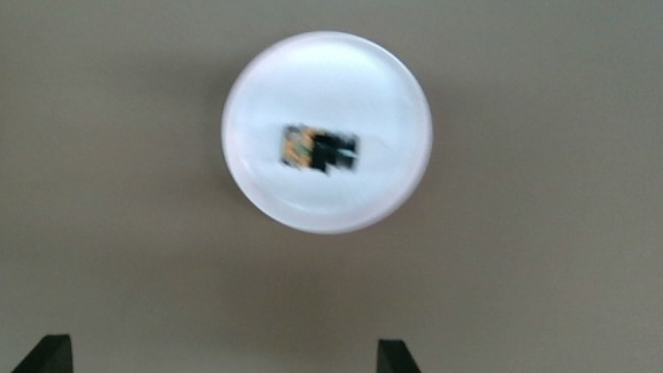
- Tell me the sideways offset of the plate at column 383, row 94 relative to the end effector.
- Right 12.0cm
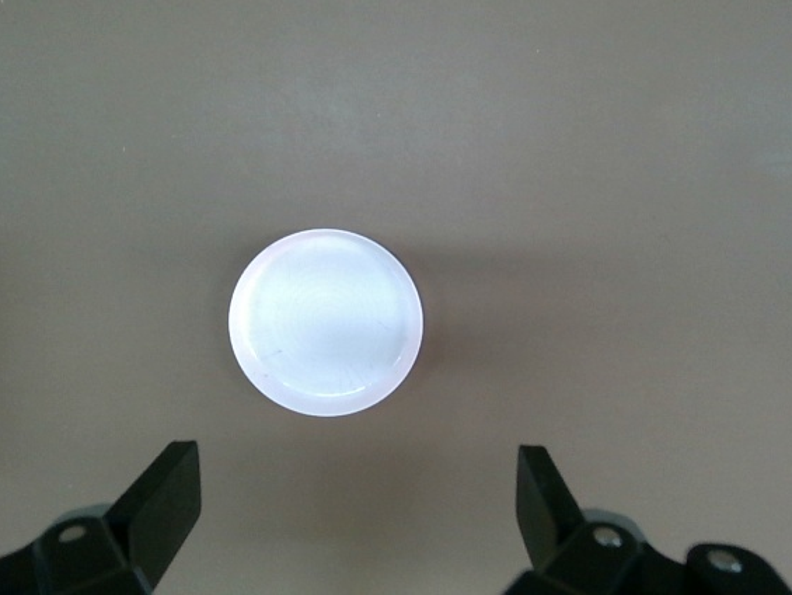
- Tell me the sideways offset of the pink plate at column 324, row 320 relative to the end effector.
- Left 5.8cm
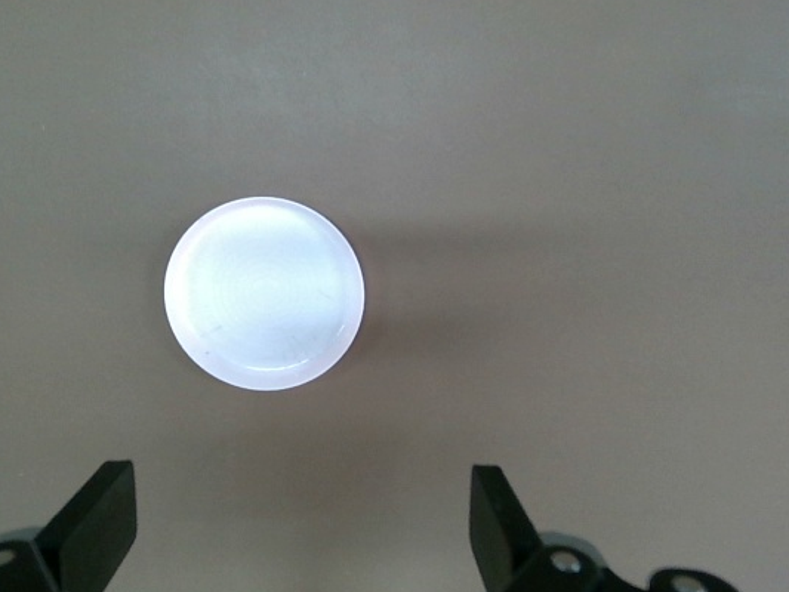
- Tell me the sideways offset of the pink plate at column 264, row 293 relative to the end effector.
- Left 6.3cm
